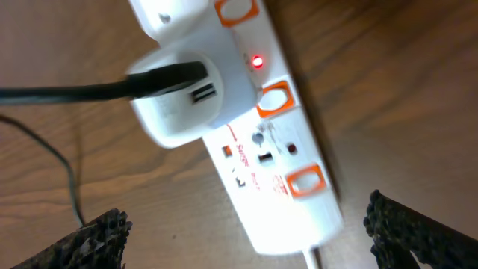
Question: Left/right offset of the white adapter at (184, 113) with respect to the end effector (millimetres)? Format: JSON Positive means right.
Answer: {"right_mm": -26}

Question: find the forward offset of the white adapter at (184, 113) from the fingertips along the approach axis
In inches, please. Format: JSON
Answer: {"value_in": 1.6}

